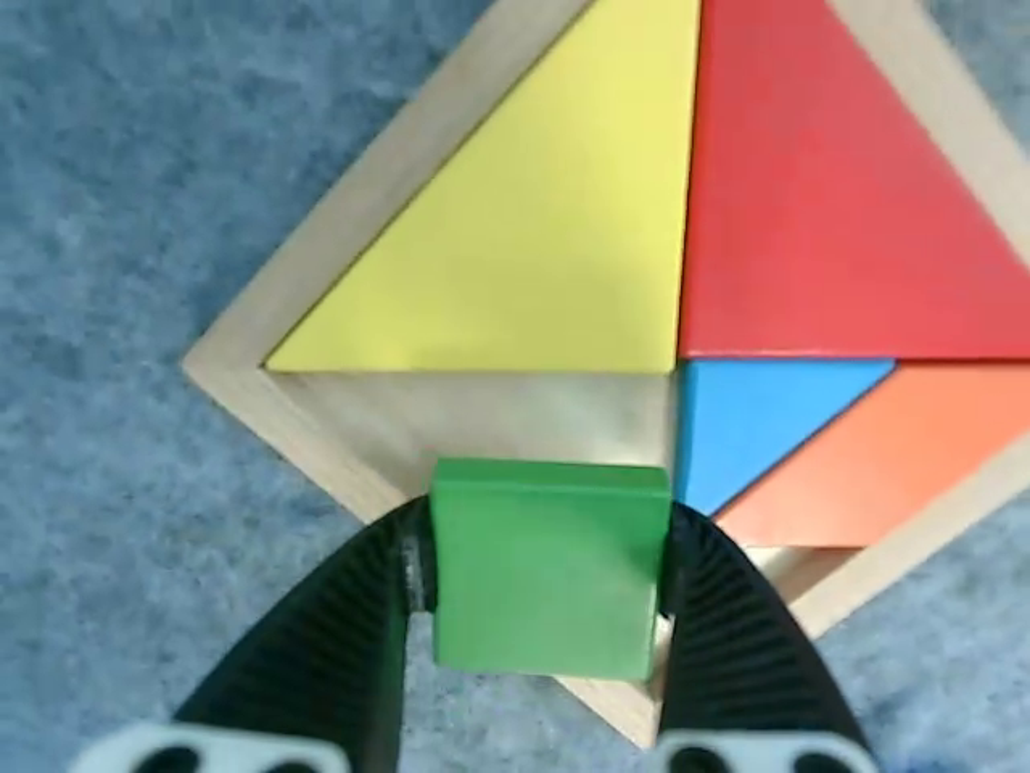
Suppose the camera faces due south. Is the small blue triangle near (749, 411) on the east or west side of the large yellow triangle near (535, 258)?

west

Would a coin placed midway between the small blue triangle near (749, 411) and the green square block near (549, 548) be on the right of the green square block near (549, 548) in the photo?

yes

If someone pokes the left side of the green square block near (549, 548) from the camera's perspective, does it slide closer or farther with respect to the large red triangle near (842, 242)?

closer

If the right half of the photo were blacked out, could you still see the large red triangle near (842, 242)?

no

